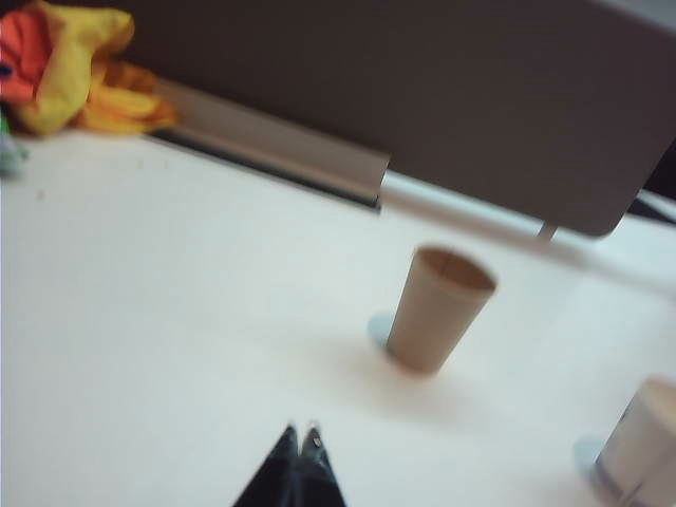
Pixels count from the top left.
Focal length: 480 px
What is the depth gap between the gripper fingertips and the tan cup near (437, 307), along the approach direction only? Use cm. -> Close to 24.3 centimetres.
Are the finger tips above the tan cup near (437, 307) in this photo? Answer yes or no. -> No.
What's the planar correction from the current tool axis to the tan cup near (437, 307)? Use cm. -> To line the gripper up with the tan cup near (437, 307) in its own frame, it should move 7.8 centimetres right and 13.8 centimetres down.
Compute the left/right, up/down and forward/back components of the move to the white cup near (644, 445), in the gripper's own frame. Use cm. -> Move 21.9 centimetres right, 20.5 centimetres down and 17.1 centimetres forward.
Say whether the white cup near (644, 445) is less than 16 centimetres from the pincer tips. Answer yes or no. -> No.
